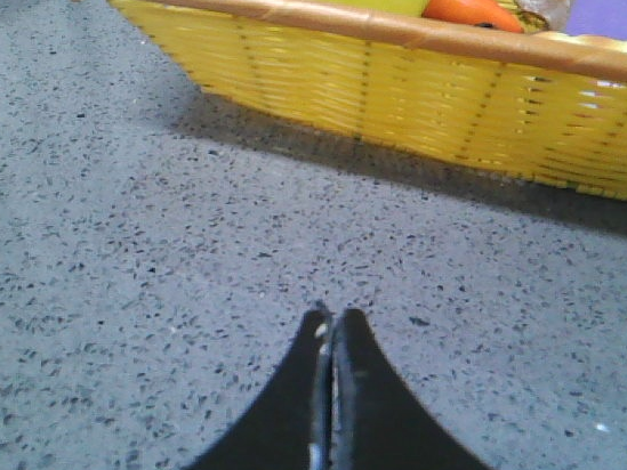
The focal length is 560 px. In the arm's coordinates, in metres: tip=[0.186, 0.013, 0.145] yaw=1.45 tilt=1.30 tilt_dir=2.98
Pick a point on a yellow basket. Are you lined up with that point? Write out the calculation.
Yellow basket: pixel (588, 118)
Going straight down, the gripper lands at: (318, 453)
Gap right in the picture ≈ 0.089 m
Gap up in the picture ≈ 0.095 m
Picture right, in the arm's axes = (cos(yaw), sin(yaw)) = (cos(1.45), sin(1.45)) = (0.121, 0.993)
Picture up, in the arm's axes = (-sin(yaw), cos(yaw)) = (-0.993, 0.121)
Move = gap right × picture right + gap up × picture up = 0.089 × (0.121, 0.993) + 0.095 × (-0.993, 0.121) = (-0.084, 0.100) m
Target = tip + move = (0.186, 0.013) + (-0.084, 0.100) = (0.102, 0.113) m
Distance to move = √((-0.084)² + 0.100²) = 0.131 m
Lined up (within 0.02 m)? 0.131 ≥ 0.02, so no
